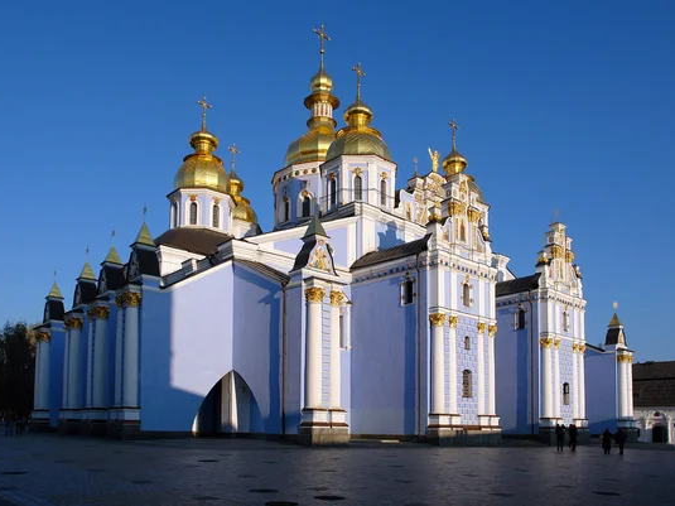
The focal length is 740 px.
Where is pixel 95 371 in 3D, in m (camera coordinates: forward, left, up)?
(31.26, 10.26, -5.02)

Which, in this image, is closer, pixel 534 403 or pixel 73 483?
pixel 73 483

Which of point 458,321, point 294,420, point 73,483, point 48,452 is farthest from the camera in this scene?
point 458,321

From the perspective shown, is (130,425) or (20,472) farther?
(130,425)

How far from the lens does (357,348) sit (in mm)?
32432

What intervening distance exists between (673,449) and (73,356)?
2846cm

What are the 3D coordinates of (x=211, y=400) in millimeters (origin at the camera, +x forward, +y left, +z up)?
(32608, 5555, -6499)

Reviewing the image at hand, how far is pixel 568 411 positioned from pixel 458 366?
9649 millimetres

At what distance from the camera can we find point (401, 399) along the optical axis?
30.3 meters

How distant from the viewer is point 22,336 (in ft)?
207

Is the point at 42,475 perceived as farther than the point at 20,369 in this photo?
No

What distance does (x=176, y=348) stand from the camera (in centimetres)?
2827

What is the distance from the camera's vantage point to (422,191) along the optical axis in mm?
42142

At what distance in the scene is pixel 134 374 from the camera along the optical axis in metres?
27.5

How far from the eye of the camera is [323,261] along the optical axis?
1058 inches

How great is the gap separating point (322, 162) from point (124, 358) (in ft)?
56.8

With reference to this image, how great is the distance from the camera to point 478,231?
1311 inches

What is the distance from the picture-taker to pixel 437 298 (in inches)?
1167

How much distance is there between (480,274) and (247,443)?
42.4 ft

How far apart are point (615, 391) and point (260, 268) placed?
76.0 ft

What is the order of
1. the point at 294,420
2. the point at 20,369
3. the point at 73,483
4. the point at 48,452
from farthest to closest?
the point at 20,369 → the point at 294,420 → the point at 48,452 → the point at 73,483

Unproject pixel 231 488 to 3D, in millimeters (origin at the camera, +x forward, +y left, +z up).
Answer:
(11281, 1613, -3591)

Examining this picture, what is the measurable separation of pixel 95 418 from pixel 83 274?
9.60 meters
